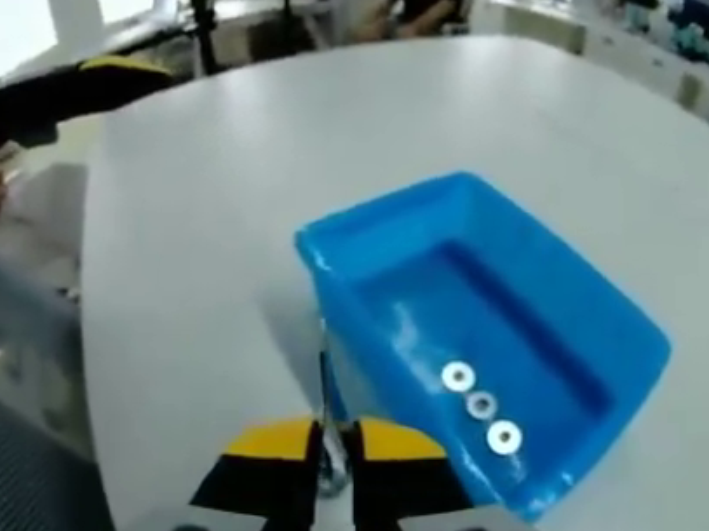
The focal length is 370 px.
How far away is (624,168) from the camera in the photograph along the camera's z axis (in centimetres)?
34.1

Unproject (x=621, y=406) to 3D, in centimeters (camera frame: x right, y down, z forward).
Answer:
(10.8, 5.9, 11.3)

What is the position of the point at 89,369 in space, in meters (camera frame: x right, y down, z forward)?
(-0.163, 0.069, 0.180)

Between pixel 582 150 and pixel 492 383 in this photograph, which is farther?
pixel 582 150

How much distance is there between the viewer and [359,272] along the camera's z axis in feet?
0.729

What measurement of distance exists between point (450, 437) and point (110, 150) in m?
0.500

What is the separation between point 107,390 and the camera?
0.564 ft

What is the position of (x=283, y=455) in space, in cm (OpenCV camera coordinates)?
(-1.6, 4.6, 7.9)

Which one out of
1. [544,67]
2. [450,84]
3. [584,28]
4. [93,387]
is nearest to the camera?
[93,387]

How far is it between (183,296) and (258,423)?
0.343 feet

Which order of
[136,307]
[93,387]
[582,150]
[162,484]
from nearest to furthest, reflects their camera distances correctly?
1. [162,484]
2. [93,387]
3. [136,307]
4. [582,150]

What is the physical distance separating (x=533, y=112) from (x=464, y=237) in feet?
1.080

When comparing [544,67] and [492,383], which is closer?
[492,383]

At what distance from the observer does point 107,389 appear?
173mm

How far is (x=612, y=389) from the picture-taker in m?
0.155

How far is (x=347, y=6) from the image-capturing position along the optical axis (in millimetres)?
1782

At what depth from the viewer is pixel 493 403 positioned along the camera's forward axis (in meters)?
0.168

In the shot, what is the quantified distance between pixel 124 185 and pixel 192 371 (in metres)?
0.253

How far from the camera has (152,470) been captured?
0.470 ft

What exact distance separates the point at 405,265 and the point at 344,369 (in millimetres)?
82

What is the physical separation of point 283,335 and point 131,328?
10.3 cm

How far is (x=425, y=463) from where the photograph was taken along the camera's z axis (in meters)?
0.078

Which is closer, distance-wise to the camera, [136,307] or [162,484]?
[162,484]
